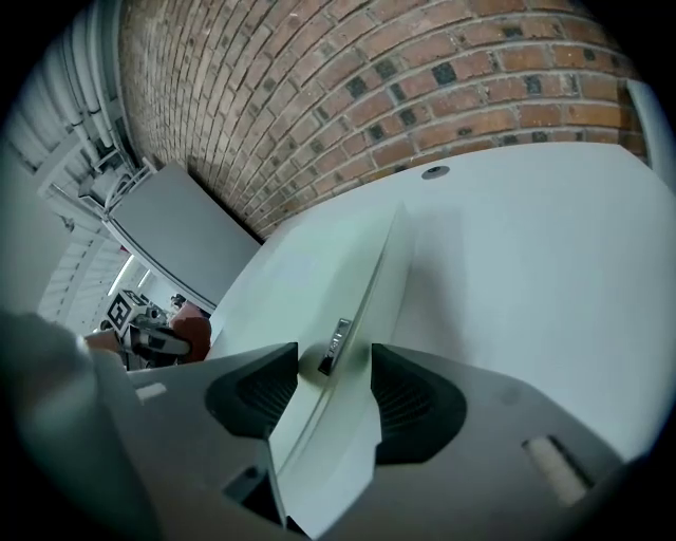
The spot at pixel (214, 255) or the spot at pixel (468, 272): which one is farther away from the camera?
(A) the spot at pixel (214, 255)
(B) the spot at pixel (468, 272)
(A) the spot at pixel (214, 255)
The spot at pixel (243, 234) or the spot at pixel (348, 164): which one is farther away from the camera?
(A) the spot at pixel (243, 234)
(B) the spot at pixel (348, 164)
(A) the spot at pixel (243, 234)
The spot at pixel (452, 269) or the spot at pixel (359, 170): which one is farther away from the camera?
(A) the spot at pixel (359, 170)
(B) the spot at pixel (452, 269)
(A) the spot at pixel (359, 170)
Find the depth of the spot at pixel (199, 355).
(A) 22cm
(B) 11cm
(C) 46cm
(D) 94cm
(A) 22cm
